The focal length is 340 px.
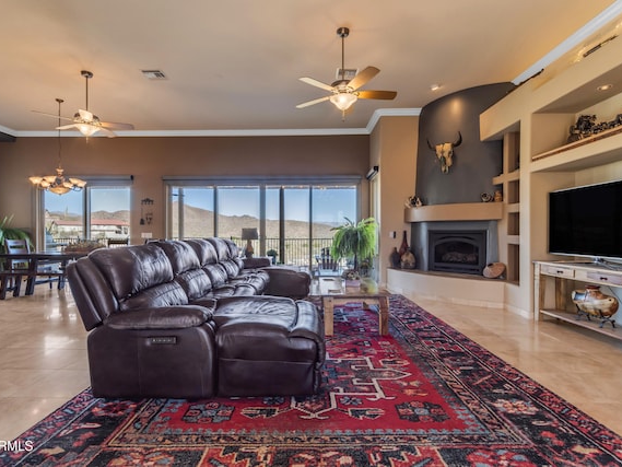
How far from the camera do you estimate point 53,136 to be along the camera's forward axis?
7.56 m

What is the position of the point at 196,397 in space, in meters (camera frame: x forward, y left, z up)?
(2.11, 0.72, -1.02)

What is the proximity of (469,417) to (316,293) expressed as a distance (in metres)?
1.92

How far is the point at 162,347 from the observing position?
2093 mm

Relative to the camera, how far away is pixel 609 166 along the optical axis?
148 inches

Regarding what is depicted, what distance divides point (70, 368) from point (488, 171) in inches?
223

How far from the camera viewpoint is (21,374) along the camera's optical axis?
8.25ft

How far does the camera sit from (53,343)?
3.20 meters

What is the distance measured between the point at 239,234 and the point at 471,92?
5219mm

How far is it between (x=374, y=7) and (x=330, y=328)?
3.22 m

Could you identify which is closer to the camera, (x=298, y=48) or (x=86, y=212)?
(x=298, y=48)

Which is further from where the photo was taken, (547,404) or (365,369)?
(365,369)

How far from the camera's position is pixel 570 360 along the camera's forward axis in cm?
285

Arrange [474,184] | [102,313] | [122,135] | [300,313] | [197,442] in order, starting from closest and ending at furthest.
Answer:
[197,442] → [102,313] → [300,313] → [474,184] → [122,135]

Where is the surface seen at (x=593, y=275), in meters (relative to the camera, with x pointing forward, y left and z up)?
(3.31, -2.69, -0.40)

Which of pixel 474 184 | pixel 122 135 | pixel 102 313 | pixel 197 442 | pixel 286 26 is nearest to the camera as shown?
pixel 197 442

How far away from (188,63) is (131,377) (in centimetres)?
400

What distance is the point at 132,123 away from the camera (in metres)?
6.86

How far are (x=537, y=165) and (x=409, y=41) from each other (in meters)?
2.12

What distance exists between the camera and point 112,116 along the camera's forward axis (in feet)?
21.4

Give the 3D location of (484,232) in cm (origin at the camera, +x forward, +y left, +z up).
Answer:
(526, -266, 2)

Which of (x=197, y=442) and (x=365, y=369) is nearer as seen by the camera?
(x=197, y=442)

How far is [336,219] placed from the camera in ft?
25.0
